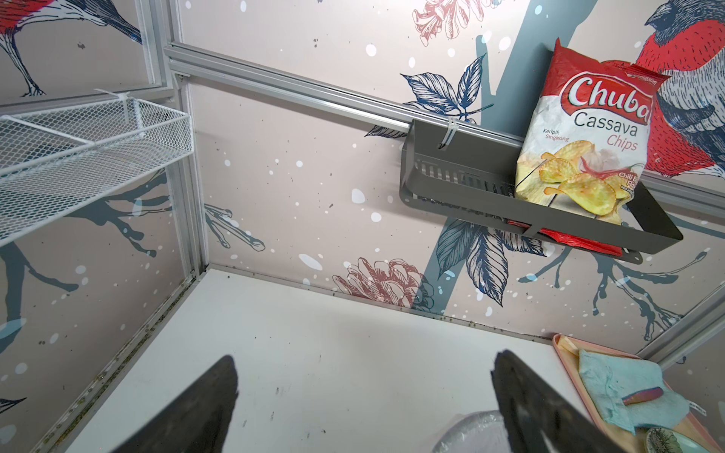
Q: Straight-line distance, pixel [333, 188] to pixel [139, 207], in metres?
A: 0.346 metres
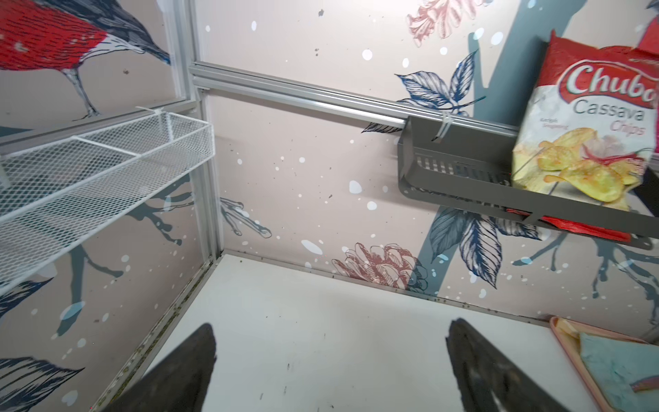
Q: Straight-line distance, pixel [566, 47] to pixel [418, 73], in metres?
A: 0.206 metres
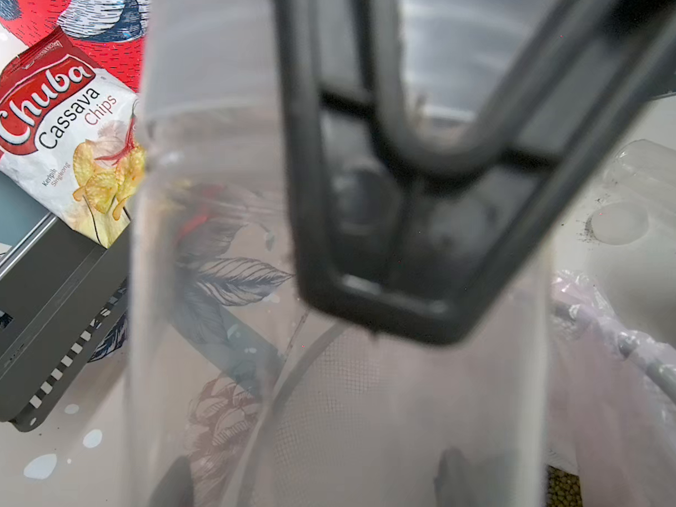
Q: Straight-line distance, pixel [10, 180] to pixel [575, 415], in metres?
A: 0.602 metres
